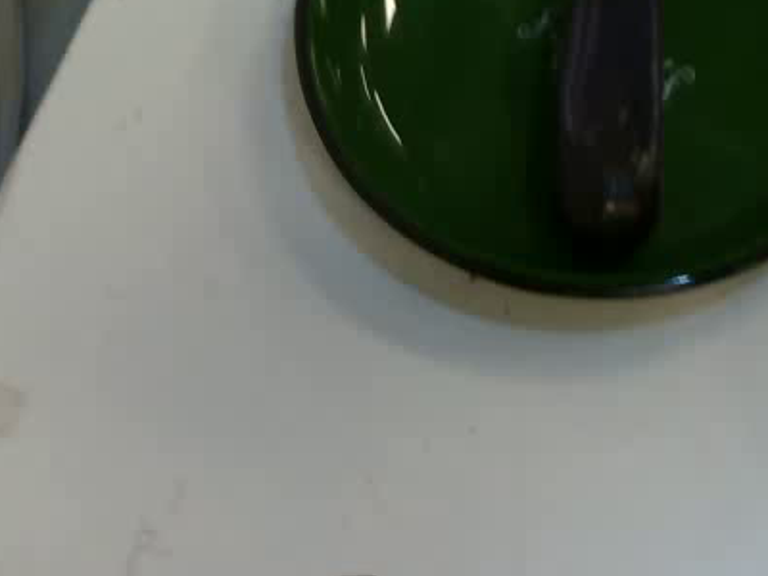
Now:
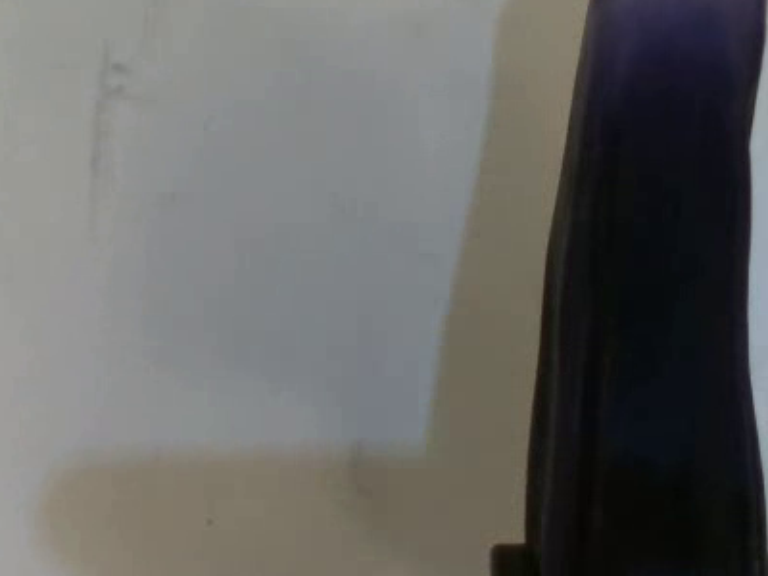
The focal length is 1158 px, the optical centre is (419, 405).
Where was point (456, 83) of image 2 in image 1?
[365, 554]
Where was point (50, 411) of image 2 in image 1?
out of view
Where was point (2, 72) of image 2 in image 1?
[67, 525]
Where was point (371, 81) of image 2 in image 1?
[309, 549]
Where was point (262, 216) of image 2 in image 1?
out of view
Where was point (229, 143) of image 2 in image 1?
out of view
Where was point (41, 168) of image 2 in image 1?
out of view
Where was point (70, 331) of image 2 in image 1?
out of view
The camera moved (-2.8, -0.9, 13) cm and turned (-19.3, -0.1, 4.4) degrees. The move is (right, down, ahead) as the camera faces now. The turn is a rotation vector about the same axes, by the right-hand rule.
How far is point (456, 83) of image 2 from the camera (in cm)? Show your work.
Match in image 1: (365, 554)
Lens distortion: small
Corrected for the turn = (365, 554) rotated by (19.3, 0.1, -4.4) degrees = (363, 164)
Disparity in x = 363 - 456 = -93 px
Pixels from centre = 363 - 419 = -56 px
Depth = (focal length * move right - pixels from centre * move ahead) / disparity = (1158 * (-2.8) - (-56) * 13) / (-93) = (-3242.4 - (-728)) / (-93) = -2514.4 / (-93) = 27.0 cm
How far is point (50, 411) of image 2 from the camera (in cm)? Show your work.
Match in image 1: out of view, so can't triangulate
Depth: about 27.4 cm
